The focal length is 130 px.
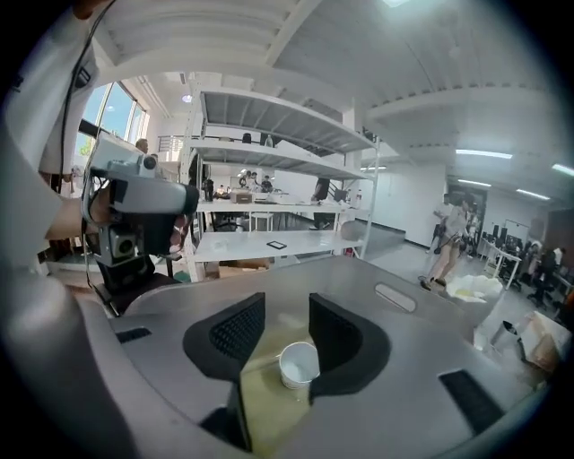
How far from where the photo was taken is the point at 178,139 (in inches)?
199.16

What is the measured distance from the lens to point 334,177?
1.814m

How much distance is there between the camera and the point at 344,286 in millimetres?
255

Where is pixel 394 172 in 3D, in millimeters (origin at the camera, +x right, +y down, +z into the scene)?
(4231, -2149, 4184)

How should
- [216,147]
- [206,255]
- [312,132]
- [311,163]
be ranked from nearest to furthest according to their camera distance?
[216,147] < [206,255] < [311,163] < [312,132]

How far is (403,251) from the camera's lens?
10.216 feet

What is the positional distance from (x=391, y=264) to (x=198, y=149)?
3623 mm

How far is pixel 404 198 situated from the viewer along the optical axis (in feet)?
13.094

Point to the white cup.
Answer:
(298, 365)

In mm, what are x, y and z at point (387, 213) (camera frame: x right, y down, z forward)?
(4131, -562, 4650)

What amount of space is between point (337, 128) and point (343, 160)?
921mm

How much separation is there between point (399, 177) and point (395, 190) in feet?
1.652

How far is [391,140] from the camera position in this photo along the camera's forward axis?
2386 mm

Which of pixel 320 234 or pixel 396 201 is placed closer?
pixel 320 234

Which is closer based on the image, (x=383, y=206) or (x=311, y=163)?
(x=311, y=163)

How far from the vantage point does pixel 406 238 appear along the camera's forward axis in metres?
4.069

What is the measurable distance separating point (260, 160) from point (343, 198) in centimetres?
116.6

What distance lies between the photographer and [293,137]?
1.589 metres
